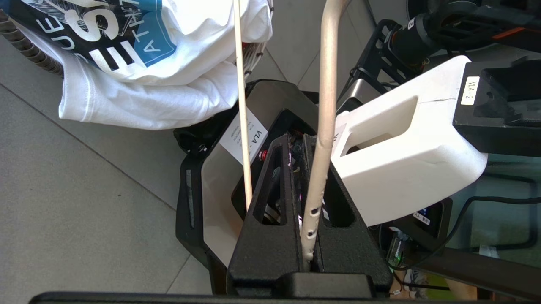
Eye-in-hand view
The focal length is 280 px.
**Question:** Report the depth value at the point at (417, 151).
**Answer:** Around 27.9 cm.

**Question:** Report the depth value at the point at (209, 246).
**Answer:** Around 52.0 cm.

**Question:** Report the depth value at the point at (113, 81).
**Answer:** Around 29.3 cm.

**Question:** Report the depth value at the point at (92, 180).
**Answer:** Around 57.3 cm.

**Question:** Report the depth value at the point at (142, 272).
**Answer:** Around 65.6 cm.

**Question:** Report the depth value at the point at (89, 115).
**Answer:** Around 29.1 cm.

